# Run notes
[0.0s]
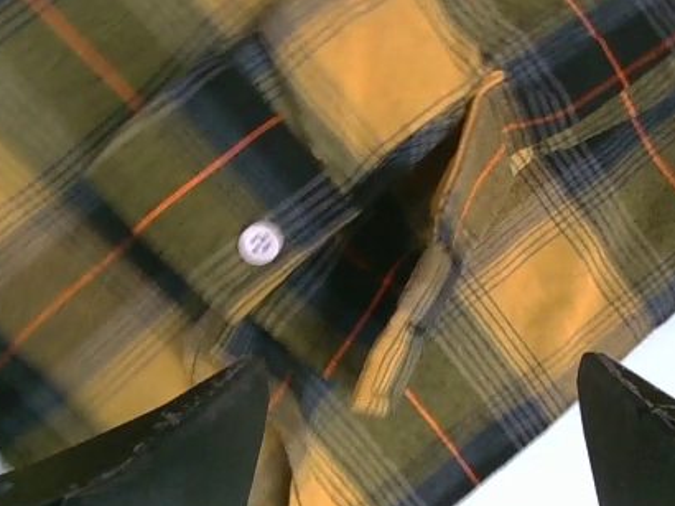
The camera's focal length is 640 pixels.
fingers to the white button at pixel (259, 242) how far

~8.3 cm

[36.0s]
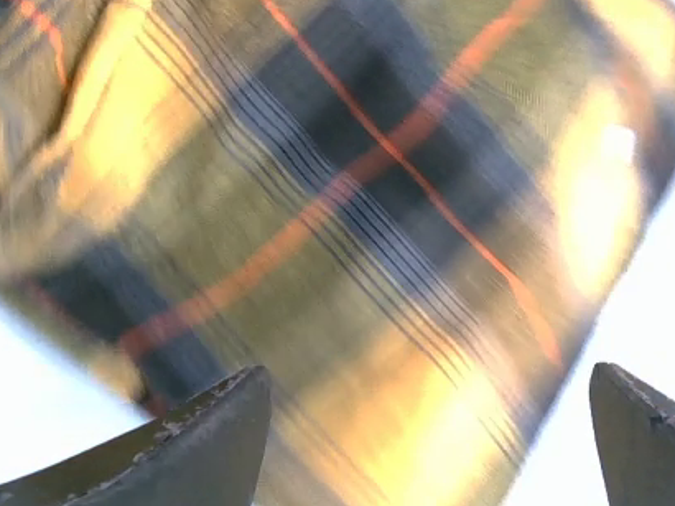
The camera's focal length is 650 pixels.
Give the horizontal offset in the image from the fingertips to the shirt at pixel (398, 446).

Left by 0.8 cm

